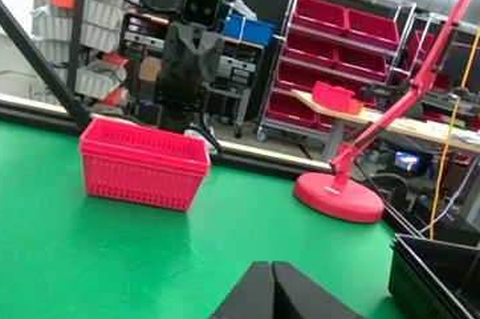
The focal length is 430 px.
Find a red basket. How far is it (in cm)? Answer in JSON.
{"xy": [147, 163], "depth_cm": 48.6}
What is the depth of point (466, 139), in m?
2.413
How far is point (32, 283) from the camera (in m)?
0.335
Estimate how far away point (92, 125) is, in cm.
52.5
